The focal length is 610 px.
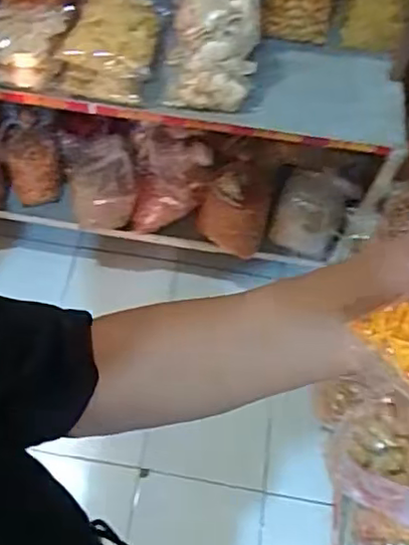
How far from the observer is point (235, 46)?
116.9 cm

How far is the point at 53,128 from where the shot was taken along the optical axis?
1478mm

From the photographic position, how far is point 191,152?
1444 mm

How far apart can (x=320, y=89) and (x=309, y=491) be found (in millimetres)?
889

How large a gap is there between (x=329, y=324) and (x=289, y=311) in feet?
0.082

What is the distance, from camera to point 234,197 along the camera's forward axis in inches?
56.48

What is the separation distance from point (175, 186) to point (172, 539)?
0.822 metres

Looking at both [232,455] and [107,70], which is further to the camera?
[232,455]

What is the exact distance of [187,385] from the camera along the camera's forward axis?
0.387 meters

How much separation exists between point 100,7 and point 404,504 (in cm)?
101.6

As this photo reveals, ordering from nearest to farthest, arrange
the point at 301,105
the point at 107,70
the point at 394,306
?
the point at 394,306 < the point at 107,70 < the point at 301,105

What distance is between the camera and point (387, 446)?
92.0 centimetres

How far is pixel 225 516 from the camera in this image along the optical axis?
142.4cm

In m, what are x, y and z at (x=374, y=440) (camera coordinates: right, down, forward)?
(0.249, 0.249, 0.927)

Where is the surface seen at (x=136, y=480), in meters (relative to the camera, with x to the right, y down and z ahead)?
(-0.163, 0.493, 1.446)

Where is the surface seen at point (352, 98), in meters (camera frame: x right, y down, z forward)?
(0.297, -0.353, 1.277)

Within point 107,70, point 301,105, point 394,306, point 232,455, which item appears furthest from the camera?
point 232,455

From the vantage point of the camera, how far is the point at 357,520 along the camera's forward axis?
118.7cm

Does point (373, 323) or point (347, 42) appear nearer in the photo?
point (373, 323)

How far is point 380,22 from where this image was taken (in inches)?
51.01

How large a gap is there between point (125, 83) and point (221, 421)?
803 mm

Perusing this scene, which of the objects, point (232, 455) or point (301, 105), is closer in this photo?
point (301, 105)

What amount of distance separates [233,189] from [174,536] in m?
0.812
